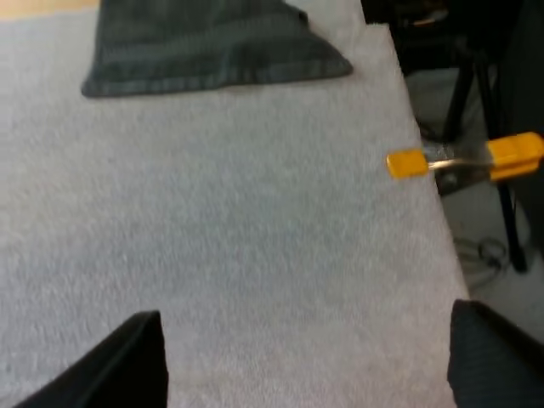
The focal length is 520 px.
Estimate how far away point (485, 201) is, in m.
1.21
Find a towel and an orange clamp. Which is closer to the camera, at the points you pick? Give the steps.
Towel: pixel (204, 47), depth ~ 53.6 cm
Orange clamp: pixel (468, 157), depth ~ 47.8 cm
Depths: 47.8 < 53.6
Answer: orange clamp
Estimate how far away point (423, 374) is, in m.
0.37
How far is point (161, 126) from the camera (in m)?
0.51
